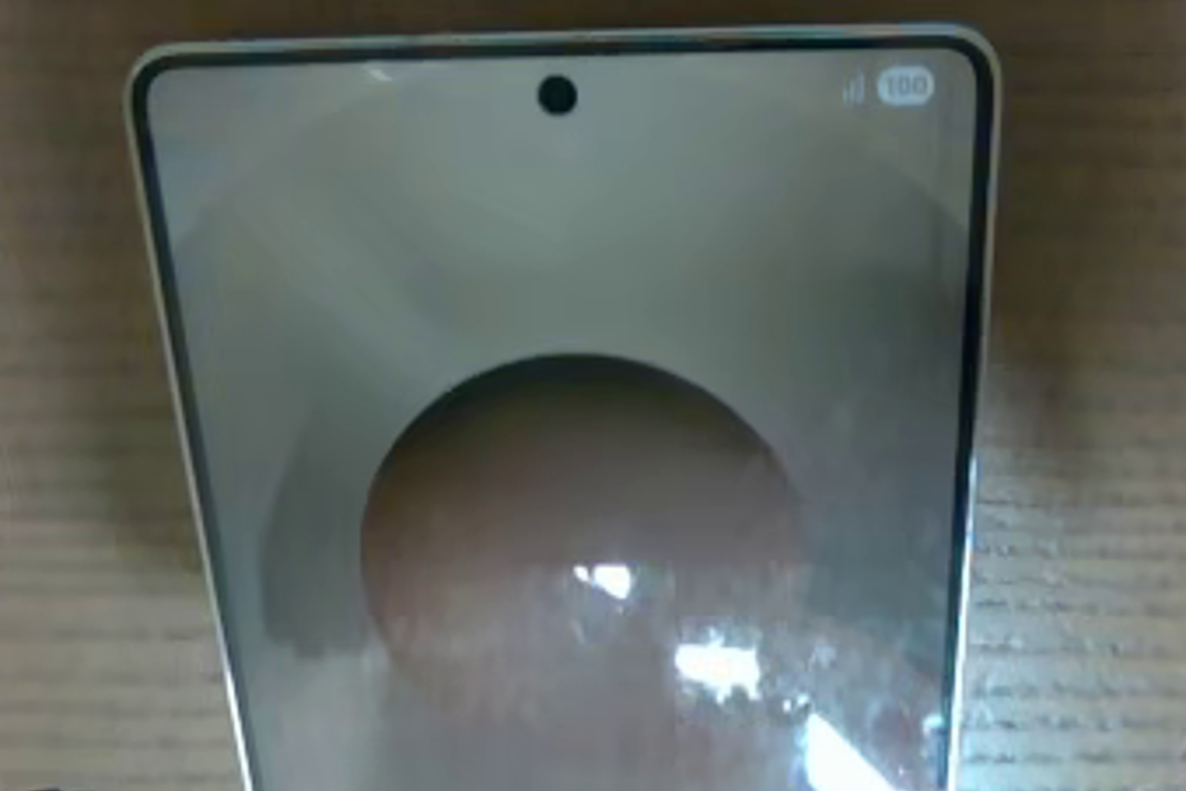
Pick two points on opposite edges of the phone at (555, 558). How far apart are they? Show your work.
True size ≈ 7.7 cm
Opposite edges: (204, 558), (963, 558)
Apparent size = 963 − 204 = 759 px
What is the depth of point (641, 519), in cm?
11.3
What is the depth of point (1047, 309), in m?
0.117
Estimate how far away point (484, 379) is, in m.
0.109
